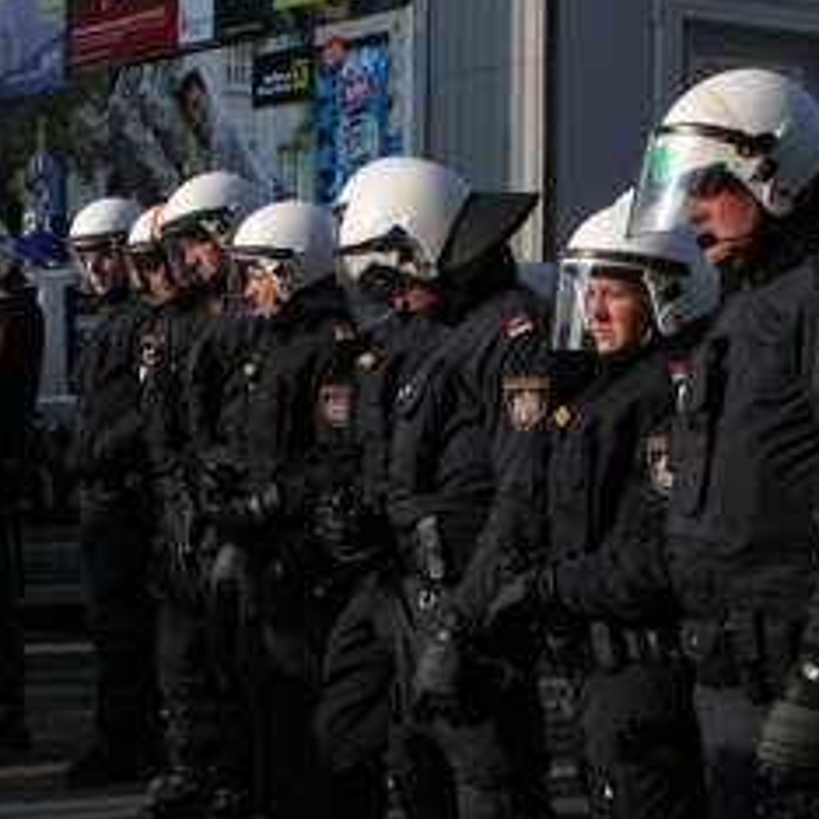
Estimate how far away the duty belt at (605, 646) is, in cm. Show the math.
Edges: (551, 653), (677, 640)
True size ~ 23.9 cm
Apparent size = sqrt((677 - 551)**2 + (653 - 640)**2) = 127 px
Focal length ~ 2410 px
Depth = focal length * true size / apparent size = 2410 * 23.9 / 127 = 453.5 cm
